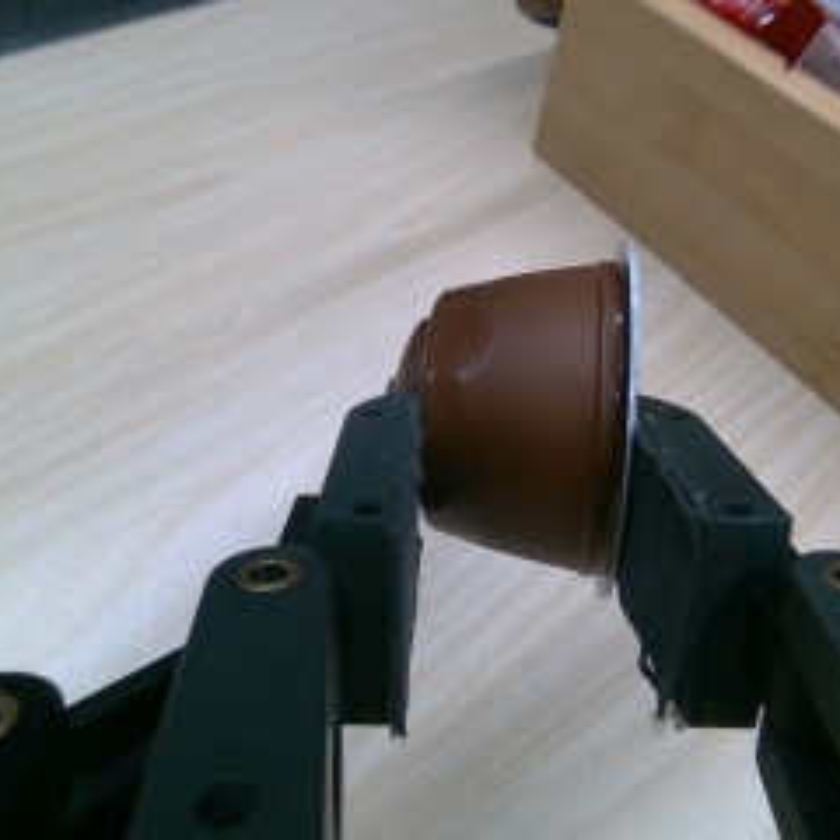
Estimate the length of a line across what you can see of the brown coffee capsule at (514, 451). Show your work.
Physical span ≈ 4.3 cm
Edges: (514, 278), (514, 554)
Span in pixels = 554 - 278 = 276 px
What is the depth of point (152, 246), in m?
0.25
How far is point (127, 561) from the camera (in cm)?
18.8
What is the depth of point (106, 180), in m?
0.27
